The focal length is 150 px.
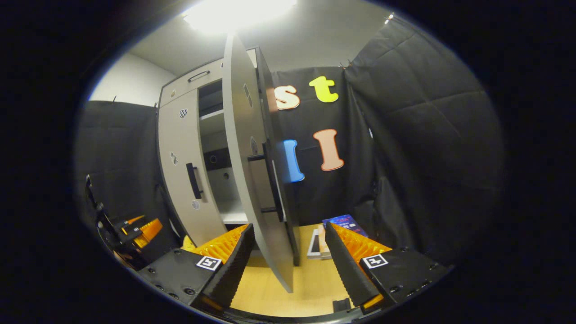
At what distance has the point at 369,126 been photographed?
85.0 cm

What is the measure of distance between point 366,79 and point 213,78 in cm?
85.8

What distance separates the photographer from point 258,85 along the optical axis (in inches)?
15.33

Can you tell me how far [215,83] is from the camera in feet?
1.329

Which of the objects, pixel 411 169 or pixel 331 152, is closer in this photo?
pixel 411 169

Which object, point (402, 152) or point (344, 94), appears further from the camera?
point (344, 94)

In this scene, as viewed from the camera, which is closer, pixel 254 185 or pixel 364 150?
pixel 254 185

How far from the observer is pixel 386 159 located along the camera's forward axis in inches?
30.10

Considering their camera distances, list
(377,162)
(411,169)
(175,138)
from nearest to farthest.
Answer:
(175,138) → (411,169) → (377,162)

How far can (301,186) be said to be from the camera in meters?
0.958

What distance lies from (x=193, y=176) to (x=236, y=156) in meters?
0.315

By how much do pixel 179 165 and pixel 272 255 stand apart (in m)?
0.416

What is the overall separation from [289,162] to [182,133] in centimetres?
65.3

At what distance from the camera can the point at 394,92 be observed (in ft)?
1.541

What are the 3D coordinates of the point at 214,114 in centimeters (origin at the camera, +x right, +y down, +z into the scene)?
(-25.2, -19.4, 41.6)

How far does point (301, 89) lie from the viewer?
37.00 inches

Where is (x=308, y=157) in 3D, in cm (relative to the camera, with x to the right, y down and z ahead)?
(13.1, -5.8, 95.2)

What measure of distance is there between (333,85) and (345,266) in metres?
1.204

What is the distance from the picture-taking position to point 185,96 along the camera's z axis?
1.181ft

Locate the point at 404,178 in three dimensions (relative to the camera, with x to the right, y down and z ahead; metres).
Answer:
(0.645, 0.084, 0.612)

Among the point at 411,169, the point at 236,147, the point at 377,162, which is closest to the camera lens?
the point at 236,147

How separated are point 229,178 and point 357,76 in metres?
1.129

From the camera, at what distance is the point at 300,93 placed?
94.0cm
